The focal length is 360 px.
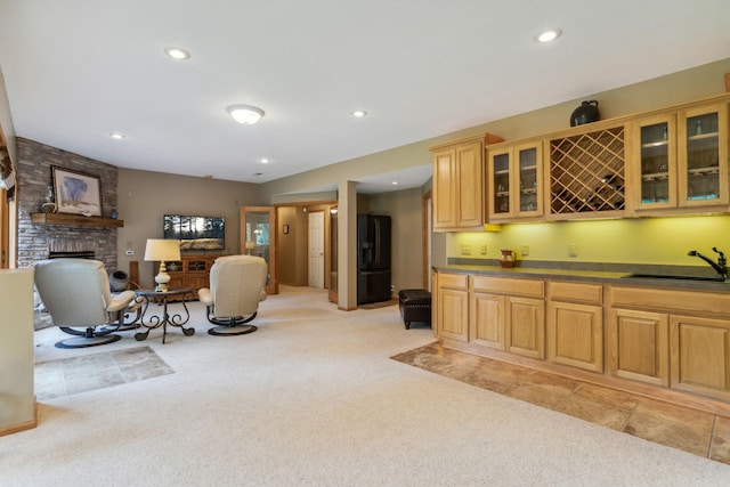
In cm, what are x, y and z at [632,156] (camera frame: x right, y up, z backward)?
(231, 75, -311)

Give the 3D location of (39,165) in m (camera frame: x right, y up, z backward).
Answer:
(-4.84, 1.15, -5.34)

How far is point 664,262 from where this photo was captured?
3203mm

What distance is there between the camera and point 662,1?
7.27 ft

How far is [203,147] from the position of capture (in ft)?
18.5

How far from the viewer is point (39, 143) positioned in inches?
209

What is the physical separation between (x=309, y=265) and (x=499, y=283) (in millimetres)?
7036

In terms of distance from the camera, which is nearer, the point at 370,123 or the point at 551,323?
the point at 551,323

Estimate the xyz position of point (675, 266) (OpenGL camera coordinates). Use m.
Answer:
(2.72, -0.20, -3.14)

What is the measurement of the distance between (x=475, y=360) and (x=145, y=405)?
3.01m

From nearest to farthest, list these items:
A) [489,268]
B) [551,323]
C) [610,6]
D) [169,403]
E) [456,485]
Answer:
[456,485] → [610,6] → [169,403] → [551,323] → [489,268]

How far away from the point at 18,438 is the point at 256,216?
259 inches

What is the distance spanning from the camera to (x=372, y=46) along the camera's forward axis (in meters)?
2.71

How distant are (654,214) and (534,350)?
1.57 meters

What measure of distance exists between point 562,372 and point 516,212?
162 cm

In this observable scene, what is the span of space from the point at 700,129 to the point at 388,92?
8.49ft

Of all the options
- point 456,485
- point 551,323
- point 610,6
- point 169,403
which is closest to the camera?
point 456,485

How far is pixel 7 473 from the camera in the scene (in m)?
1.92

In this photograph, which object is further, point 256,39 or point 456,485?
point 256,39

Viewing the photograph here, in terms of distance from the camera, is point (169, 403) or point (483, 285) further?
point (483, 285)

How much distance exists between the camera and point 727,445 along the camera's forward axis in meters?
2.18

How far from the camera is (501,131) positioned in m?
4.22

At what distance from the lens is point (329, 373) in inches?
133
